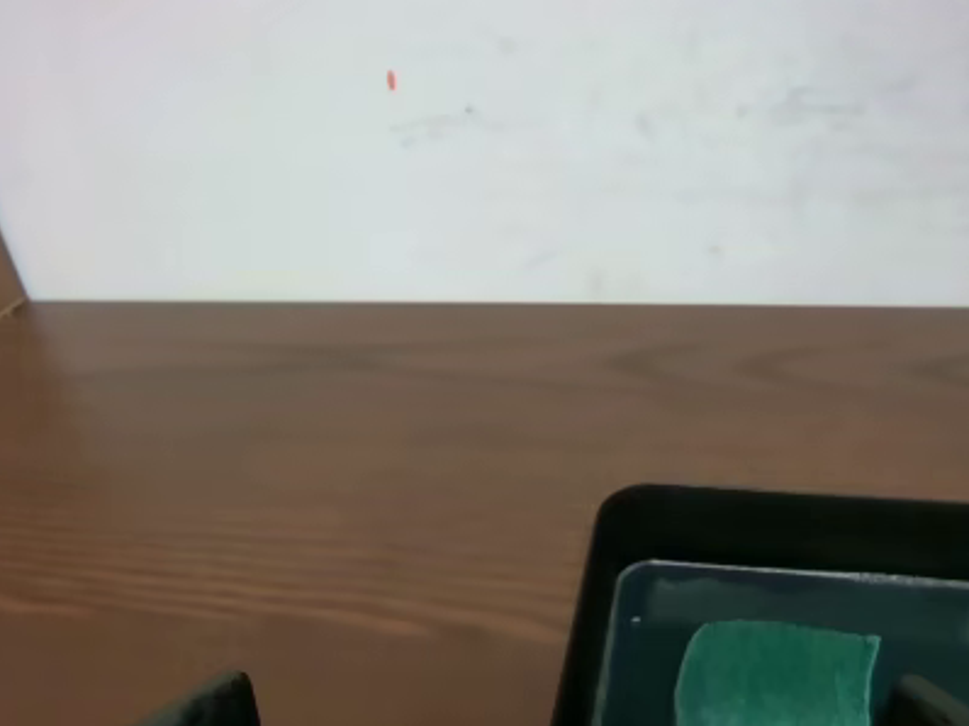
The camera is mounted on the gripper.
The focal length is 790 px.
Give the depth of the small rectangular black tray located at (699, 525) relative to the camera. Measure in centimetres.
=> 34.1 cm
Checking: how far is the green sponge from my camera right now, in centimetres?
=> 25.9 cm
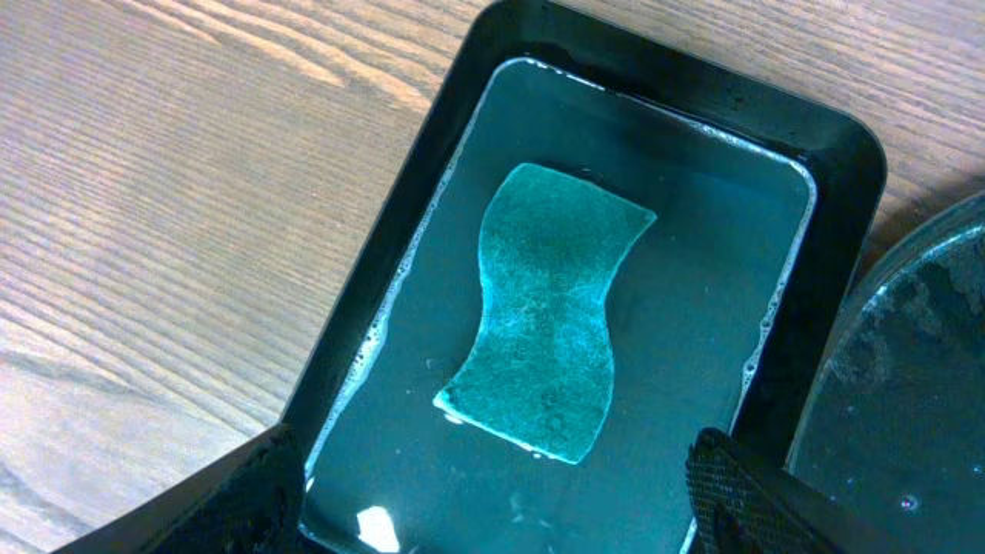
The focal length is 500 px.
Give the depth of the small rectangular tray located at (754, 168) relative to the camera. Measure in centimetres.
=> 24.0 cm
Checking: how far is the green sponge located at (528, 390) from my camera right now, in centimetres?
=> 20.4 cm
